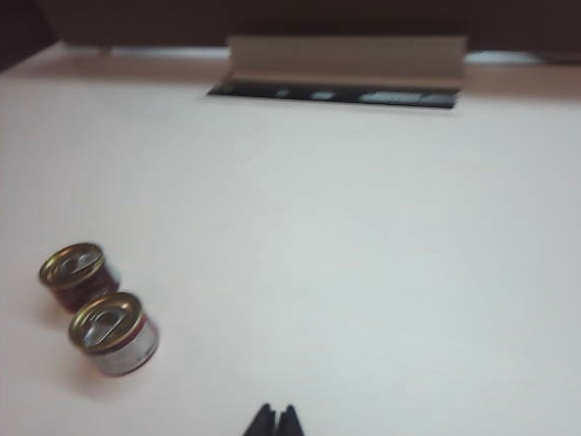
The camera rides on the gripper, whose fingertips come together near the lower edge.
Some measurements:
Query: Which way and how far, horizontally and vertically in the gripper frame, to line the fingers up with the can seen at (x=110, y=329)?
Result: 5.9 in to the left; 5.9 in down
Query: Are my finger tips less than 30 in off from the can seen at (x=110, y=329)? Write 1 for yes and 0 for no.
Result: 1
